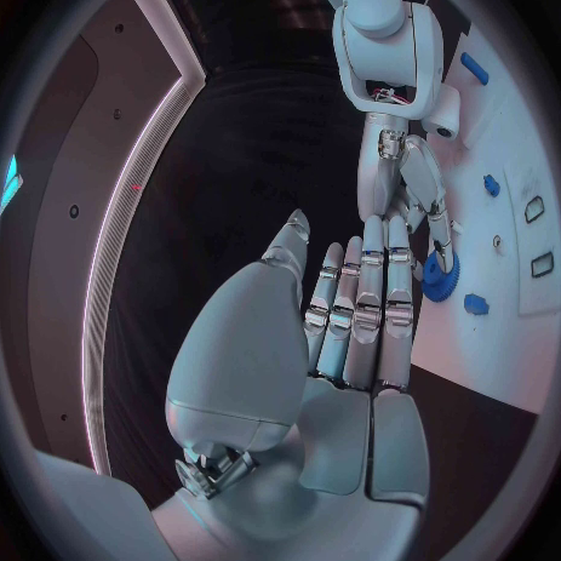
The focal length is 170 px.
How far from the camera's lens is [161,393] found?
620 mm

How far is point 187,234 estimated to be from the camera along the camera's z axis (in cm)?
73.3

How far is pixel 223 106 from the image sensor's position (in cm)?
87.6

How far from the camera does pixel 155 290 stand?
2.381ft

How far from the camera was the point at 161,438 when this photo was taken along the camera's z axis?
569 mm

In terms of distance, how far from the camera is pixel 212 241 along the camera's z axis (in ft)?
2.27

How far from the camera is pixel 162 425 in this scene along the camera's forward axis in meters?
0.58

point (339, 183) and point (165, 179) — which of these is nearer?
point (339, 183)

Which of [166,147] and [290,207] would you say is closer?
[290,207]

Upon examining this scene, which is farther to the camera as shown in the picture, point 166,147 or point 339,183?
point 166,147

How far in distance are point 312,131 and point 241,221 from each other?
1.674 ft

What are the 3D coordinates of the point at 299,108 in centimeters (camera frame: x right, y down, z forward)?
(10.7, -77.8, 73.4)

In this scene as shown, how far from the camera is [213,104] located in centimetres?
90.9

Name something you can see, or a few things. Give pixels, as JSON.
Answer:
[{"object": "gear", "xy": [439, 275]}]

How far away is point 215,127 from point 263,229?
74.4cm

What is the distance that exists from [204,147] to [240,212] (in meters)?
0.53

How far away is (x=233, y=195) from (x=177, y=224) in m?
0.34

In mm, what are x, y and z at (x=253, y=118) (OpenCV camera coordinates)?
(-159, -764, 784)
